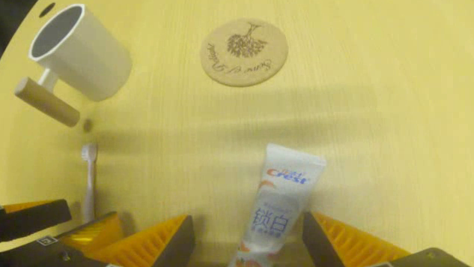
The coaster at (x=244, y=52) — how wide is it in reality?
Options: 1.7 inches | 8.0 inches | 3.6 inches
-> 3.6 inches
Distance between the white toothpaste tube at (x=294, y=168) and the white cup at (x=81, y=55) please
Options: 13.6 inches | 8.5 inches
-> 8.5 inches
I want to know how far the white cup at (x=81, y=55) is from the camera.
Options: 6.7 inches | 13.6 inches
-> 6.7 inches
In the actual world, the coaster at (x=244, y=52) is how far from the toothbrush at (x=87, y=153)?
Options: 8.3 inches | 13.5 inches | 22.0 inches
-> 8.3 inches
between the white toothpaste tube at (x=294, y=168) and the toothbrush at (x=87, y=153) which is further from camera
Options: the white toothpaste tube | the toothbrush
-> the toothbrush
